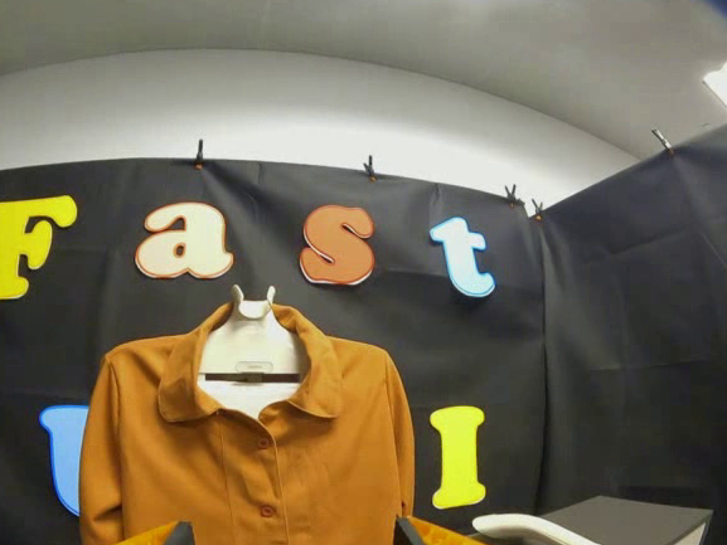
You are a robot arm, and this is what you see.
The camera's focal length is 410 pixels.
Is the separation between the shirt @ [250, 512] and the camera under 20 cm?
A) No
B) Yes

A

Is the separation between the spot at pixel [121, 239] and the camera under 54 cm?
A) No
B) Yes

A

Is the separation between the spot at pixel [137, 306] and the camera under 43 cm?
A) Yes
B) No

B

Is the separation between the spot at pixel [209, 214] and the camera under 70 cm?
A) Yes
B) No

B

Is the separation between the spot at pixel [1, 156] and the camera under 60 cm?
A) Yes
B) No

B

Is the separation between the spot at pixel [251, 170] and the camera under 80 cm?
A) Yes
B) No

B

